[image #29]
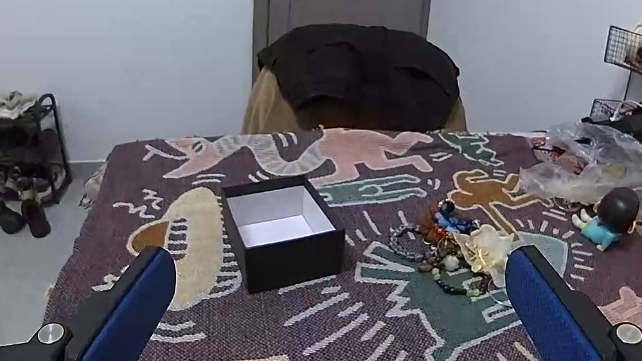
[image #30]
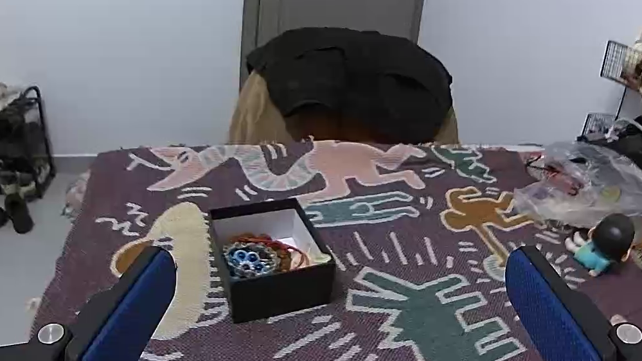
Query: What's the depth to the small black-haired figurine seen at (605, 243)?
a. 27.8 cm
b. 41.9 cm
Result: b.
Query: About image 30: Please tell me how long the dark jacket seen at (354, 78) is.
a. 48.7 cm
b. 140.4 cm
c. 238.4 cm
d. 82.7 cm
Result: a.
